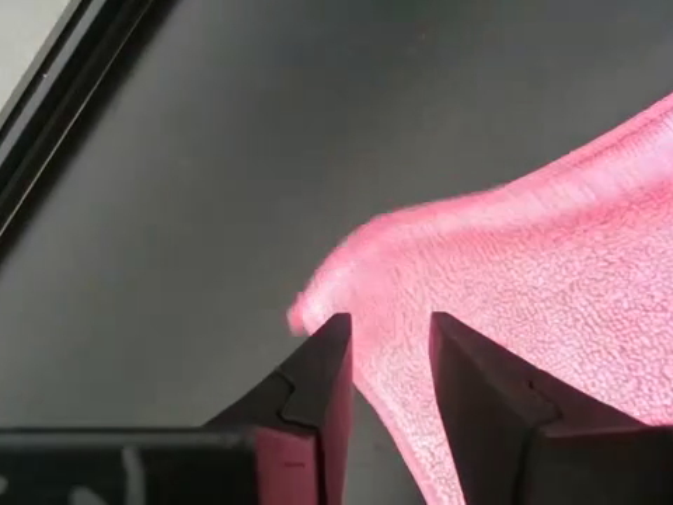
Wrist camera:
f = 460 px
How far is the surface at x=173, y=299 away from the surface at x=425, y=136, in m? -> 0.134 metres
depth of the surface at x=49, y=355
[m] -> 0.233 metres
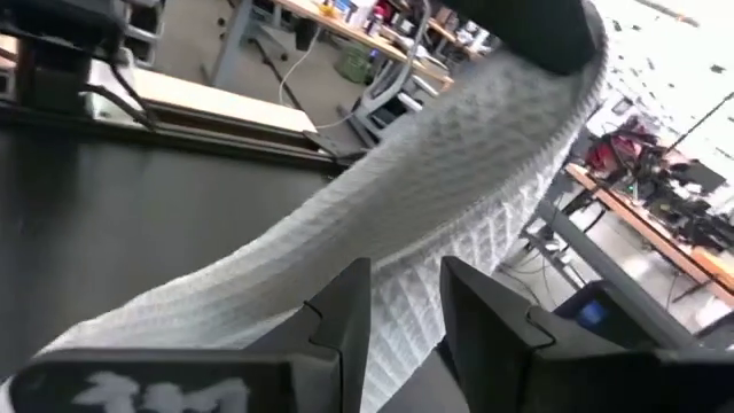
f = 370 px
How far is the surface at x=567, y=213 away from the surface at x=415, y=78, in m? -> 1.517 metres
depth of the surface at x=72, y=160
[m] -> 0.353 metres
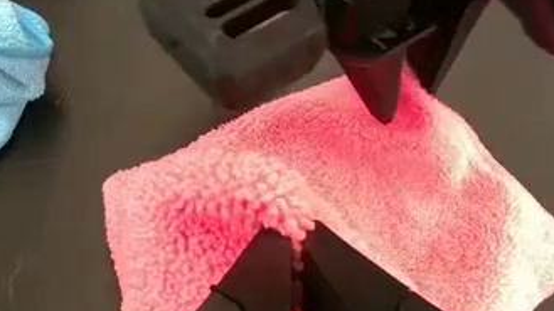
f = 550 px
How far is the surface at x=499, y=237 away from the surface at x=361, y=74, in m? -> 0.091 metres
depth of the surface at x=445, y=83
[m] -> 0.292 metres
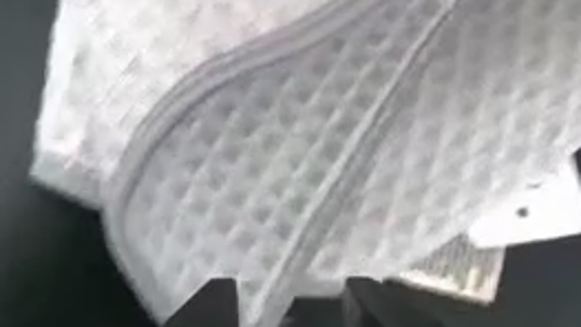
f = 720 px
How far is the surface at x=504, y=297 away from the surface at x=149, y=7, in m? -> 0.117 metres
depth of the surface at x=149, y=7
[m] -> 0.152 metres
